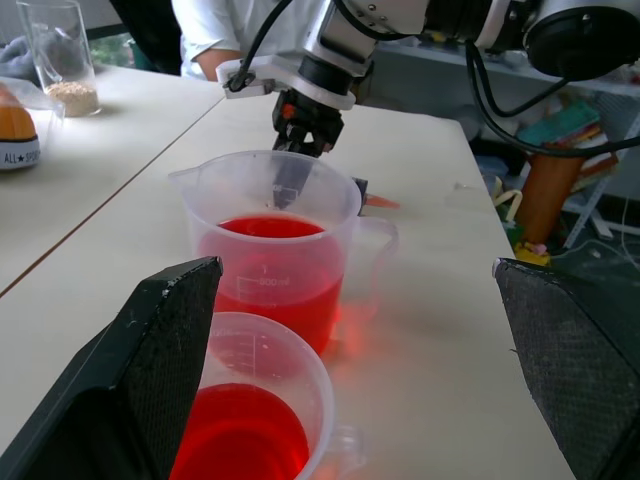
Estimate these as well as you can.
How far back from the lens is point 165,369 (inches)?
2.7 inches.
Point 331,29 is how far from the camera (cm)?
30.7 centimetres.
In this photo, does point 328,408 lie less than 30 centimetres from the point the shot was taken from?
Yes.
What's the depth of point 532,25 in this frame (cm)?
25.9 centimetres.
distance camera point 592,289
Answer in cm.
7.0 centimetres.
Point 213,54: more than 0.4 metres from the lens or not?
Yes.
